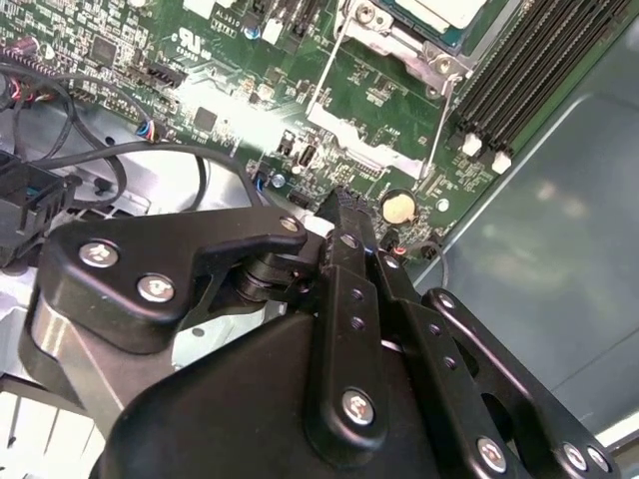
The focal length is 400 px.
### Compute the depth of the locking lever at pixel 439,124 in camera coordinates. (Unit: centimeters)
Approx. 21.5 centimeters.

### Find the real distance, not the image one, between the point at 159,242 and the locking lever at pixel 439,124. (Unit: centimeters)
Approx. 17.9 centimeters.

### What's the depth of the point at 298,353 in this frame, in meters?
Approx. 0.076 meters.

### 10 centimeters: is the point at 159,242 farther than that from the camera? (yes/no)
No.

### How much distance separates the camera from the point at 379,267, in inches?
Approx. 4.8 inches.

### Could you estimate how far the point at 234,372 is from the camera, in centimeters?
Approx. 6.5 centimeters.

